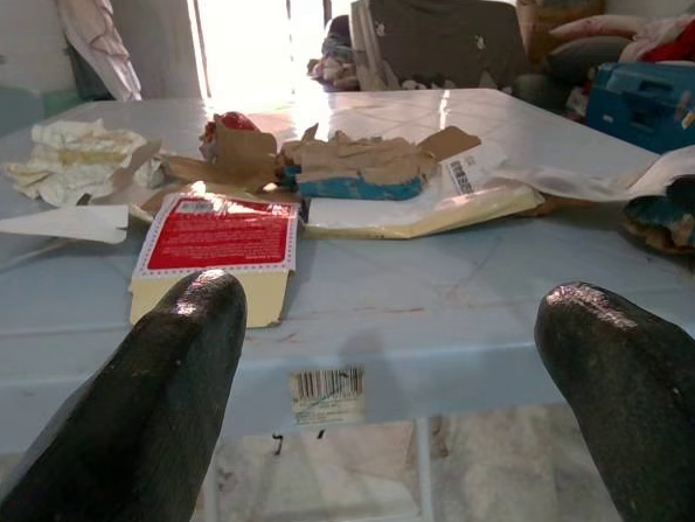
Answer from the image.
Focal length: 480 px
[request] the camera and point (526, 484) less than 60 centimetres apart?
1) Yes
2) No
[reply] 2) No
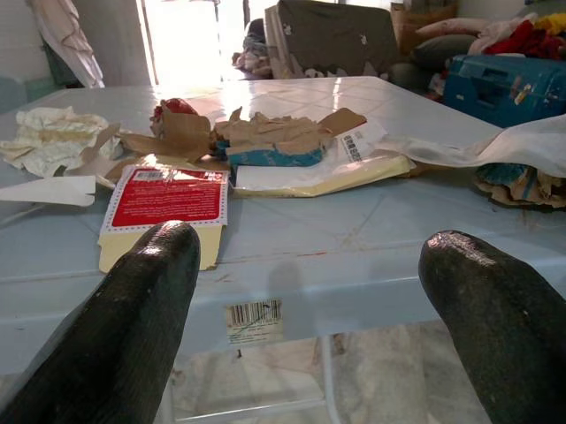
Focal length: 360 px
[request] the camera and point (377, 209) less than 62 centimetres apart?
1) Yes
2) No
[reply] 1) Yes
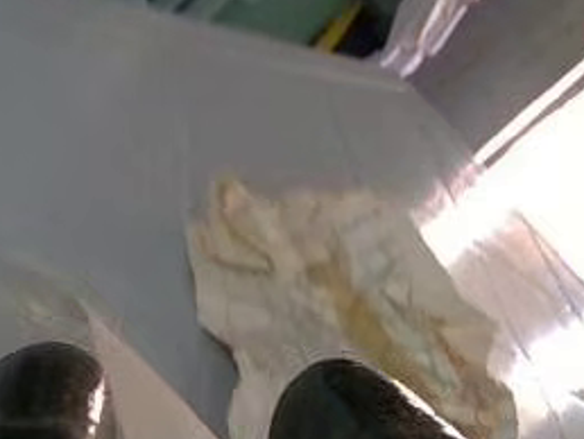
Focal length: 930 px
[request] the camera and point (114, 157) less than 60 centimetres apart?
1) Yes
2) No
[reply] 1) Yes
